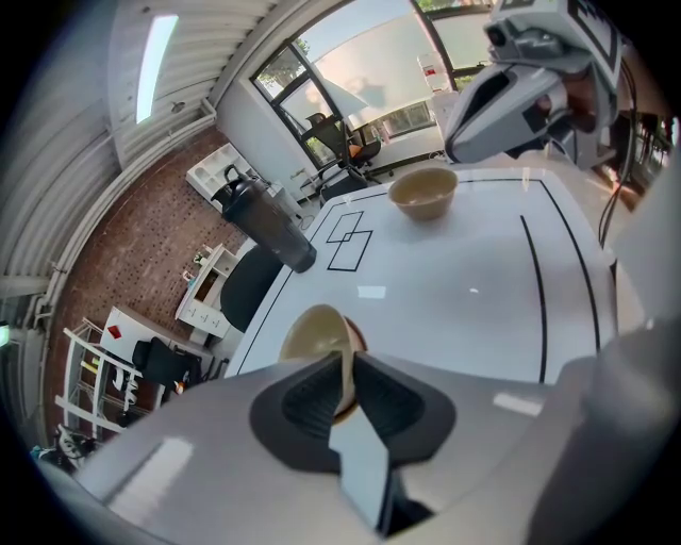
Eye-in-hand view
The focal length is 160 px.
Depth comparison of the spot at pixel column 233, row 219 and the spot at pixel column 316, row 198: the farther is the spot at pixel column 316, row 198.
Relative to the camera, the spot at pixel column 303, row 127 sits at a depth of two hundred thirty centimetres.
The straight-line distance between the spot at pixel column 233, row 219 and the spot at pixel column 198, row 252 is two hundred ninety-three centimetres.
